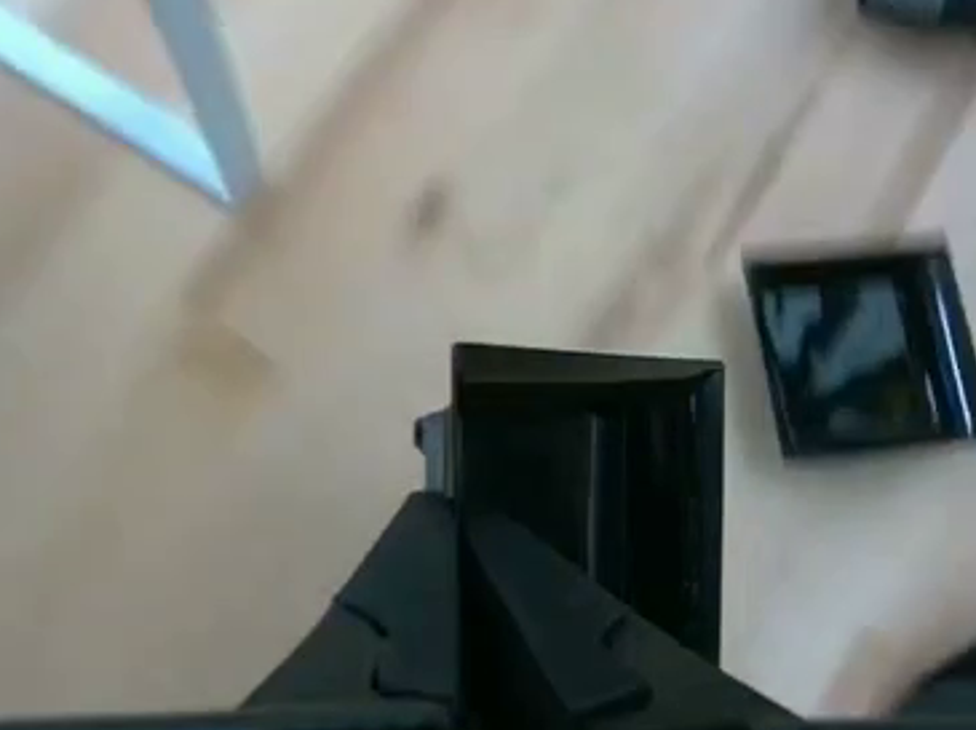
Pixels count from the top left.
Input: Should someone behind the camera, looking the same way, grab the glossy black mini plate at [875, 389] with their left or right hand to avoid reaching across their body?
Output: Right
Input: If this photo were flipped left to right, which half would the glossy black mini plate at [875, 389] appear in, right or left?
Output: Left
